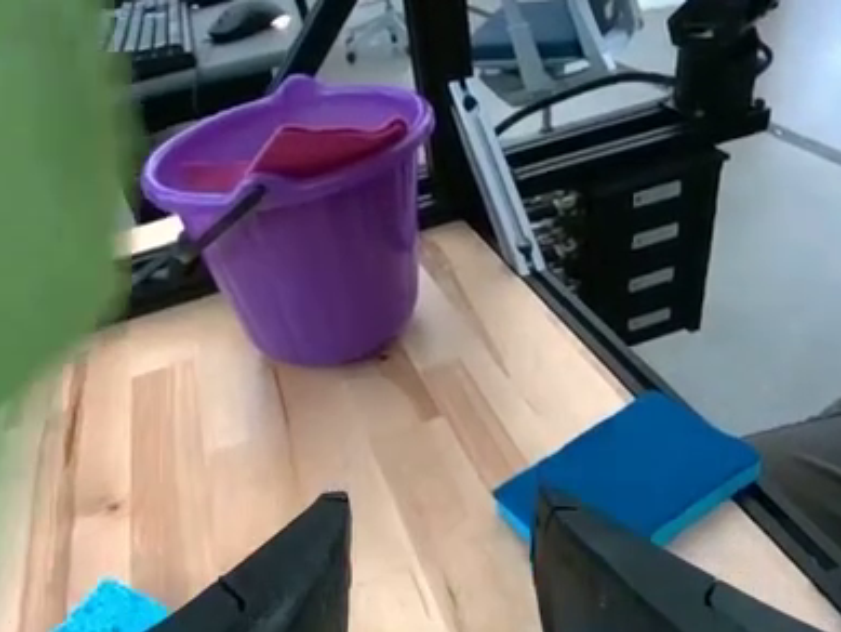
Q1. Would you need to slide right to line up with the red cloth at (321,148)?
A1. no

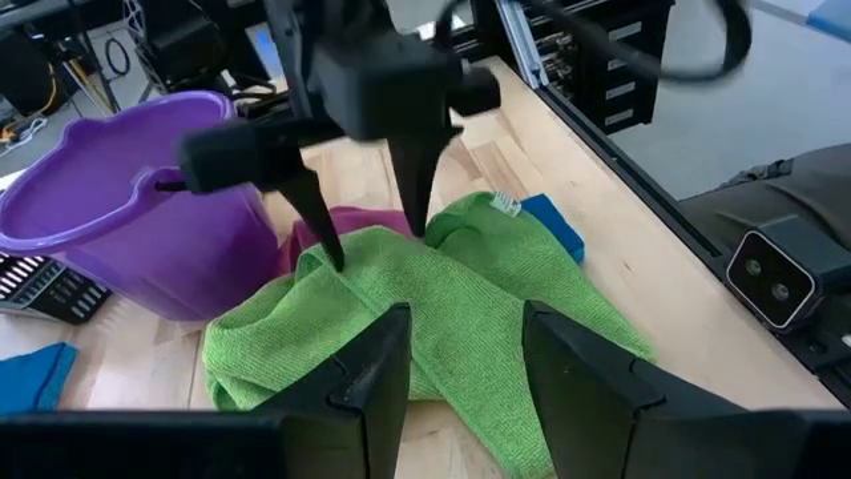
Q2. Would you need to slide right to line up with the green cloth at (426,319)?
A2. no

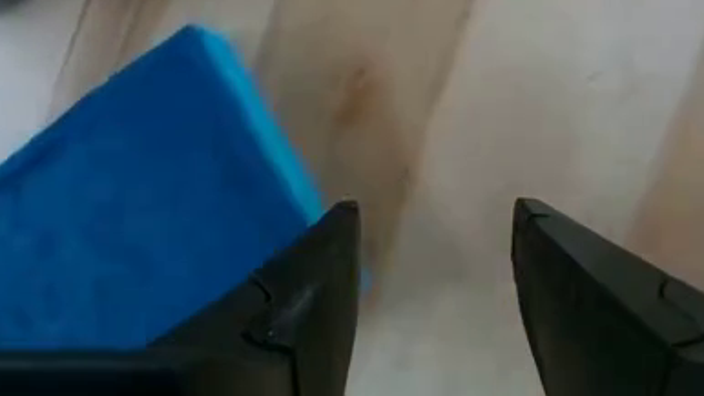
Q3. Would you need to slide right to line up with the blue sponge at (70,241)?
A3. no

